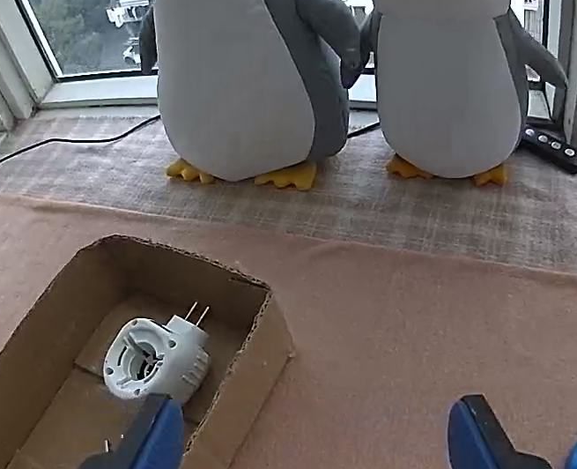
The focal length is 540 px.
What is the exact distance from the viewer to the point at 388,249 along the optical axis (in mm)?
415

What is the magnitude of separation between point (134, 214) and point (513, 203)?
1.132 feet

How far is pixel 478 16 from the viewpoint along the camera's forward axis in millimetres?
348

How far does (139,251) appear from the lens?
392 mm

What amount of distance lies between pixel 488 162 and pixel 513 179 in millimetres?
35

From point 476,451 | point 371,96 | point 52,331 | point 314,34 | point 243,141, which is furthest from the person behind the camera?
point 371,96

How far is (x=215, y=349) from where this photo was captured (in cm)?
37.7

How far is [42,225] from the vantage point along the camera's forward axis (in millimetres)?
536

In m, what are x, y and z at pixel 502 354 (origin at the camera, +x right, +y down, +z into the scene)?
(0.141, 0.078, 0.333)

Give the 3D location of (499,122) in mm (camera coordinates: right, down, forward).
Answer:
(163, -88, 395)

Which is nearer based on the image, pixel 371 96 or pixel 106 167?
pixel 371 96

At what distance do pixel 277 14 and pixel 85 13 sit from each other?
36.0 centimetres

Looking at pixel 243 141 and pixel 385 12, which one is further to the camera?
pixel 243 141

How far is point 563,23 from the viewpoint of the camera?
0.389 meters

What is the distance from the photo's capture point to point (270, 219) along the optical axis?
1.535ft

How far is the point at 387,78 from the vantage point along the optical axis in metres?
0.412

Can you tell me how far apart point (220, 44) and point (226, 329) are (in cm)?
22.2

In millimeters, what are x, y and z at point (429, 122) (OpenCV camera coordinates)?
(110, -89, 413)

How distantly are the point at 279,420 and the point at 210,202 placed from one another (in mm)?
231

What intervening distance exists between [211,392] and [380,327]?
124mm

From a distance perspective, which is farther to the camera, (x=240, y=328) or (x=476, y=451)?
(x=240, y=328)

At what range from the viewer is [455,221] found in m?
0.422

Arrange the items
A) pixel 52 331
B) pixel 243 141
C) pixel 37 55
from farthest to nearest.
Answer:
1. pixel 37 55
2. pixel 243 141
3. pixel 52 331
